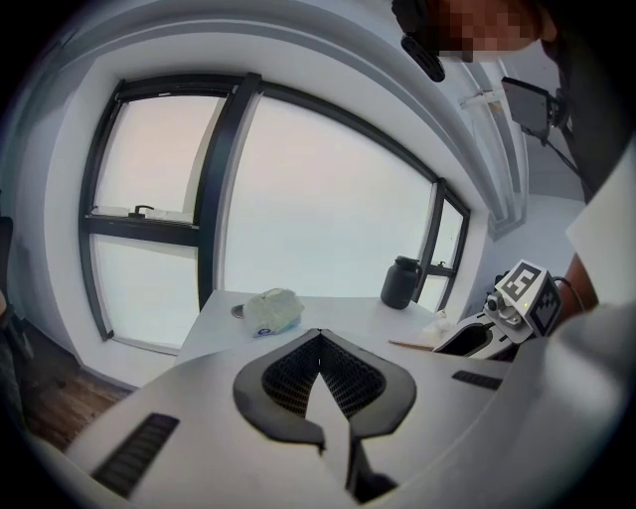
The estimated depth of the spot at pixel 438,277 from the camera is 150.9 cm.
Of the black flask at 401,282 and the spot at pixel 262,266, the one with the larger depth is the spot at pixel 262,266.
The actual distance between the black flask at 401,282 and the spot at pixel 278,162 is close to 82.7 cm.
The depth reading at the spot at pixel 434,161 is 91.0 cm.
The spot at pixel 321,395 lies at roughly 19.6 cm from the camera.
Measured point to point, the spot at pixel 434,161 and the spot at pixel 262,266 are 149.0 cm apart.
